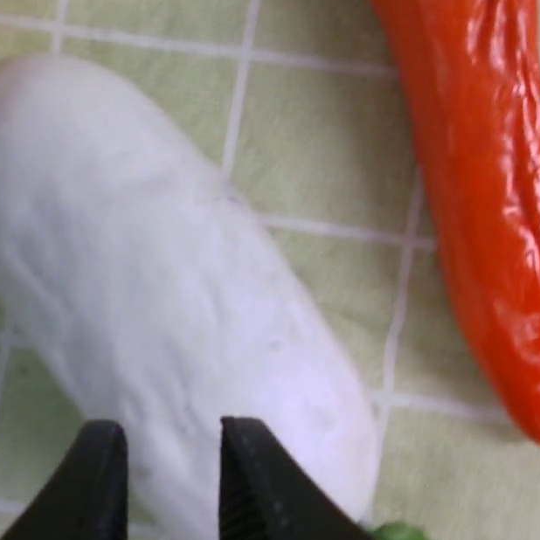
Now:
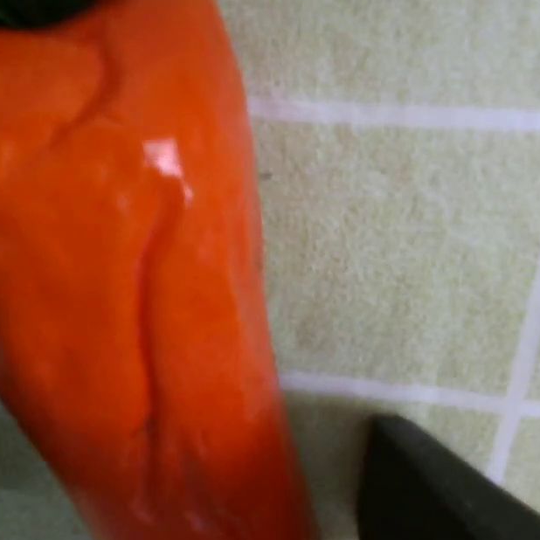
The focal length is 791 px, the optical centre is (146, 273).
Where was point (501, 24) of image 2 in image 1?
out of view
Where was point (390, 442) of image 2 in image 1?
on the gripper
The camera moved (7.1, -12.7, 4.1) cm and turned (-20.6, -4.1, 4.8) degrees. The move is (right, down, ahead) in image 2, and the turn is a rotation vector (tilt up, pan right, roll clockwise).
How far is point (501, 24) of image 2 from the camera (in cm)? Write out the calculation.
Same point in image 1: out of view, so can't triangulate
Estimated depth ≈ 9.2 cm
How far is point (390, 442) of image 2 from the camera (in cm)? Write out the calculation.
Same point in image 1: it moves with the camera, so can't triangulate
Estimated depth ≈ 10.5 cm
